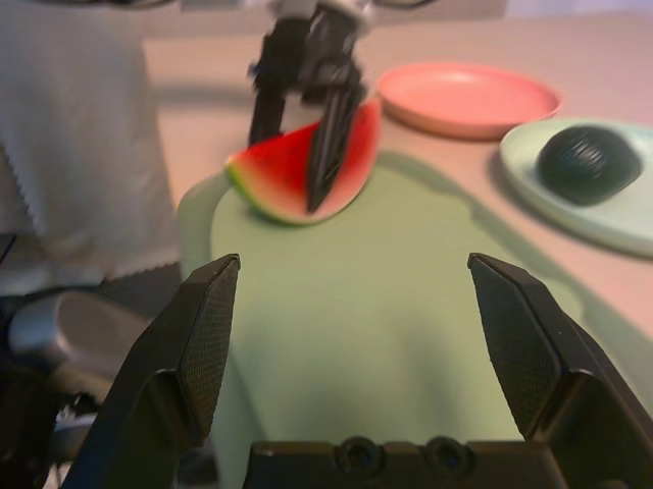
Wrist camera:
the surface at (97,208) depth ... 1014 mm
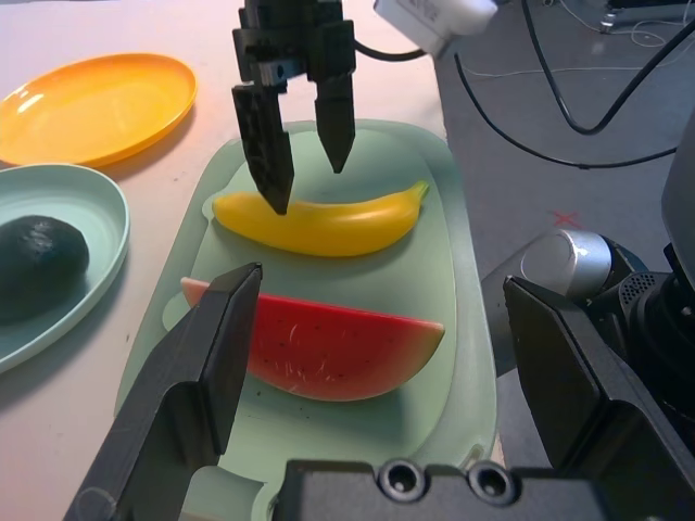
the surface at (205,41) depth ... 528 mm
